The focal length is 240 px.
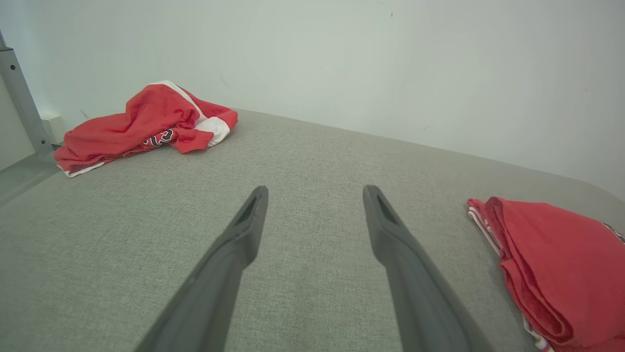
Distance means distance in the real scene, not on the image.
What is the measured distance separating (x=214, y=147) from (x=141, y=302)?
0.747 feet

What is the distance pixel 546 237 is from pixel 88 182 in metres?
0.511

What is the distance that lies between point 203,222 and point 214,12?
0.595 metres

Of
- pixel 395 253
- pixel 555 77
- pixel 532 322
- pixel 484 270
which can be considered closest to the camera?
pixel 395 253

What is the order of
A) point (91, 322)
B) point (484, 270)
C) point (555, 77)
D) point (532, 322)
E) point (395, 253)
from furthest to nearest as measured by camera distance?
1. point (555, 77)
2. point (484, 270)
3. point (532, 322)
4. point (91, 322)
5. point (395, 253)

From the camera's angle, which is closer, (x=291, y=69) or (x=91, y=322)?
(x=91, y=322)

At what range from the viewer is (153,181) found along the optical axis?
0.273m

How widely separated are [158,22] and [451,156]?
30.68 inches

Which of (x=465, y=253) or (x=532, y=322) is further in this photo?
(x=465, y=253)

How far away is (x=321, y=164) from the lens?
346 mm

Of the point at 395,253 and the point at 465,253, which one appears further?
the point at 465,253

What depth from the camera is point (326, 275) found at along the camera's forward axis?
212mm

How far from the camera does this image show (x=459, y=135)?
684 mm

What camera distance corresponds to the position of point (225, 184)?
11.16 inches

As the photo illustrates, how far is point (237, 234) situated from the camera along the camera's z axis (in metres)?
0.080

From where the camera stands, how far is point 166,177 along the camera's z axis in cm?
28.0

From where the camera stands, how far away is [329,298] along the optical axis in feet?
0.648

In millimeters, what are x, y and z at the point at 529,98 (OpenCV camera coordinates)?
(590, -239, 613)

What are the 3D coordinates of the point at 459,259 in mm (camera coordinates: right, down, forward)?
(154, 77, 243)

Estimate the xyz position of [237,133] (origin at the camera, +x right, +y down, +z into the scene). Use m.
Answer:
(-0.127, -0.089, 0.401)

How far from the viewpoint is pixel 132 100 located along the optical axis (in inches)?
12.62

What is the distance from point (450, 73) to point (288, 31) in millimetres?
431

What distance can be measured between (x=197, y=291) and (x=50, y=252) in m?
0.233
